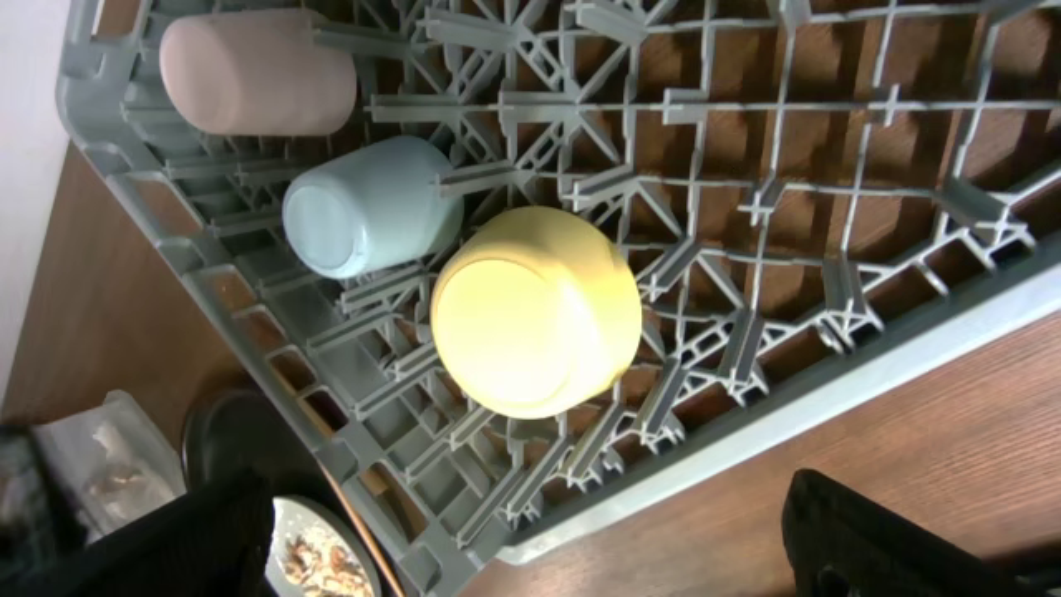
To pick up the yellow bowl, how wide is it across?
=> About 11.2cm.
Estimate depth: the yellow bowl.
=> About 26.0cm.
